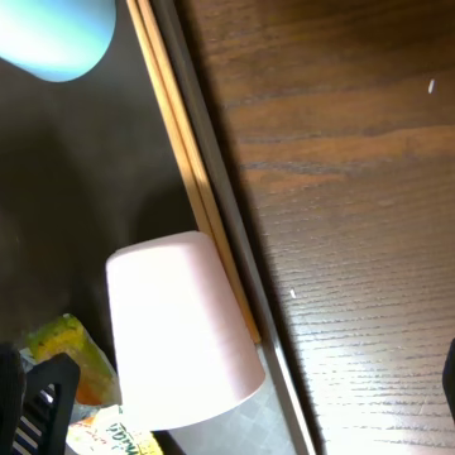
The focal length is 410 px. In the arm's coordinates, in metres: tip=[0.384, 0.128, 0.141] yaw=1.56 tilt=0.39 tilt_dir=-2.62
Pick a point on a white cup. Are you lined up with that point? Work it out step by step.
White cup: at (177, 330)
Going straight down, the gripper lands at: (290, 260)
Gap right in the image ≈ -0.047 m
Gap up in the image ≈ -0.025 m
Image right, in the arm's axes = (cos(yaw), sin(yaw)) = (cos(1.56), sin(1.56)) = (0.011, 1.000)
Image up, in the arm's axes = (-sin(yaw), cos(yaw)) = (-1.000, 0.011)
Move = gap right * image right + gap up * image up = -0.047 * (0.011, 1.000) + (-0.025) * (-1.000, 0.011) = (0.024, -0.047) m
New position = tip + move = (0.384, 0.128) + (0.024, -0.047) = (0.408, 0.081) m
Distance to move = sqrt(0.024^2 + (-0.047)^2) = 0.053 m
Lined up (within 0.02 m)? 0.053 >= 0.02, so no
